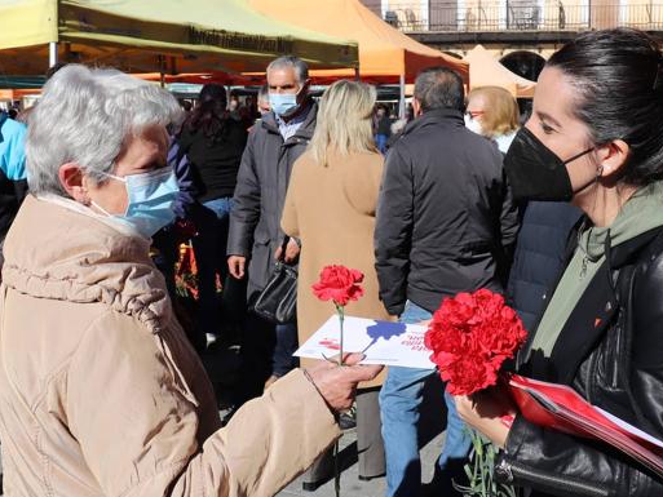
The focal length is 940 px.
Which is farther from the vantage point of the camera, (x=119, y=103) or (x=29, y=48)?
(x=29, y=48)

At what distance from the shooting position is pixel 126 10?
5926 millimetres

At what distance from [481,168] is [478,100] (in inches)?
78.7

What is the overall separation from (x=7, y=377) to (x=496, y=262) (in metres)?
2.79

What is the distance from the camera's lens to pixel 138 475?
1655mm

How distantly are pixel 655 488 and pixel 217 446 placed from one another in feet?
2.60

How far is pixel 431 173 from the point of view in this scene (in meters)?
3.98

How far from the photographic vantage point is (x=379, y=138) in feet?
48.0

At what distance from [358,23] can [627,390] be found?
8.87m

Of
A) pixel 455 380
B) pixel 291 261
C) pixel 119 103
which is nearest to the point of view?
pixel 455 380

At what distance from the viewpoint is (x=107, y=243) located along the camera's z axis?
1832mm

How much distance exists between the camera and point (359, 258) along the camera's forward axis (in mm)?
4416

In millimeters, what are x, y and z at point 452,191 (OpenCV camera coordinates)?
(520, -244, 3995)

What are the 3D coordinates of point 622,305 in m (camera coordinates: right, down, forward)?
(0.53, 0.10, 1.69)

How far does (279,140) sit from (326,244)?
1013 millimetres

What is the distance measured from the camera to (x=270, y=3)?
10766 millimetres

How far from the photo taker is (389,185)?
13.1 feet

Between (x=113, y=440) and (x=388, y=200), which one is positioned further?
(x=388, y=200)

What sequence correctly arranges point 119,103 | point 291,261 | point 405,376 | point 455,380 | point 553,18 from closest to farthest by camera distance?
1. point 455,380
2. point 119,103
3. point 405,376
4. point 291,261
5. point 553,18

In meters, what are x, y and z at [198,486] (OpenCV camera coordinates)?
(-0.24, 0.43, 1.69)

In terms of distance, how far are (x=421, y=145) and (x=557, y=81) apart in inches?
85.4

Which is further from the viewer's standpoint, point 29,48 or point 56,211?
point 29,48

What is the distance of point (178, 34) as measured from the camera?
21.0 ft
